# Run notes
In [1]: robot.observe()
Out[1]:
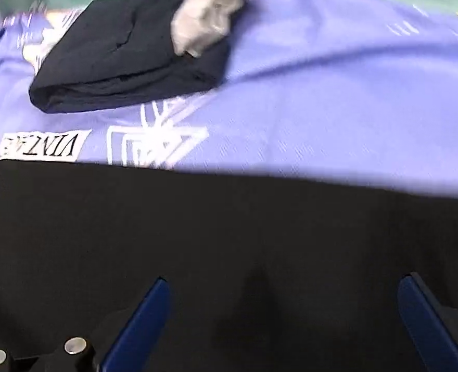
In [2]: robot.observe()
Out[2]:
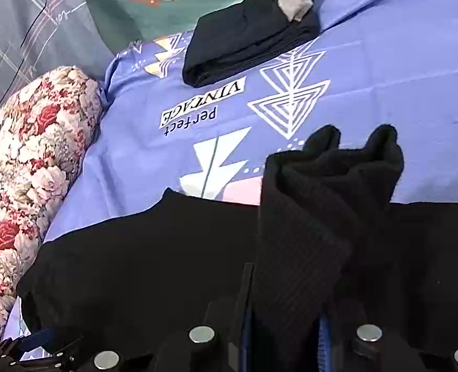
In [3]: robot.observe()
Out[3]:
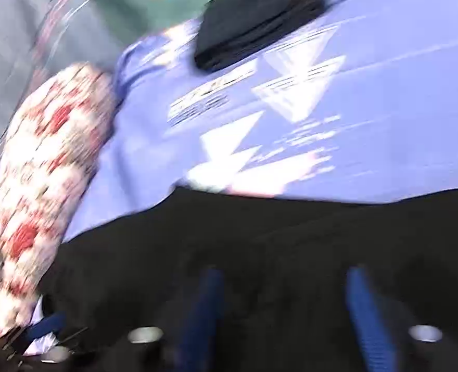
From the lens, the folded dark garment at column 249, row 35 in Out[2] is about 439 millimeters away.
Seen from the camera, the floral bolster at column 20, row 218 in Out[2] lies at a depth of 543 millimeters.
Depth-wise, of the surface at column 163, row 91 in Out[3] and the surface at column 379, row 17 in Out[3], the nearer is the surface at column 379, row 17 in Out[3].
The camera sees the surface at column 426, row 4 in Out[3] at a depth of 258 millimeters.
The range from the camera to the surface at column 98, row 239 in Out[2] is 407 millimeters.
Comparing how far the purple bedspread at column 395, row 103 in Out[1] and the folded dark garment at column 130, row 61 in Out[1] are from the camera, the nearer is the purple bedspread.
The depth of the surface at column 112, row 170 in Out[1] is 237 millimeters.
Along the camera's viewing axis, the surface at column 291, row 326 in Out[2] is 85 millimeters out.
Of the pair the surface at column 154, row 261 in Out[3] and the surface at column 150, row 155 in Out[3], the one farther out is the surface at column 150, row 155 in Out[3].
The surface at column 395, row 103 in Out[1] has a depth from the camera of 210 millimeters.
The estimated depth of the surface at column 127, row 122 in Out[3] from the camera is 629 millimeters.
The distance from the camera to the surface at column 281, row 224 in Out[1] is 178 millimeters.
